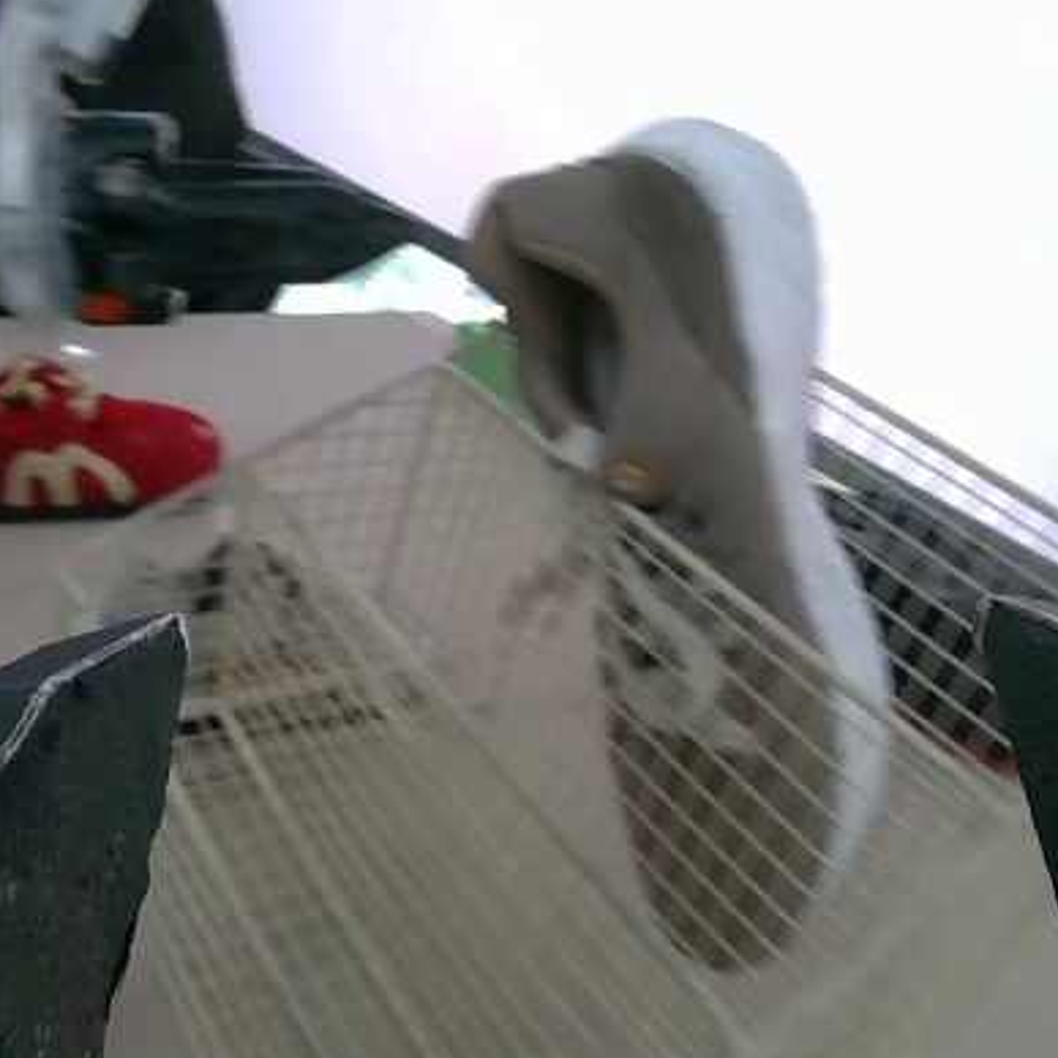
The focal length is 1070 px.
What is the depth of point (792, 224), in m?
0.300
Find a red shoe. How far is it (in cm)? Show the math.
Pixel: (25, 443)
Edge pixels: (68, 367), (74, 520)
Apparent size = √((74 − 68)² + (520 − 367)²) = 153 px
True size ≈ 7.7 cm
Distance from the camera = focal length × true size ÷ apparent size = 1070 × 7.7 ÷ 153 = 53.8 cm
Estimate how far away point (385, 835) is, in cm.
42.1
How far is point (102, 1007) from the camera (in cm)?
8.0
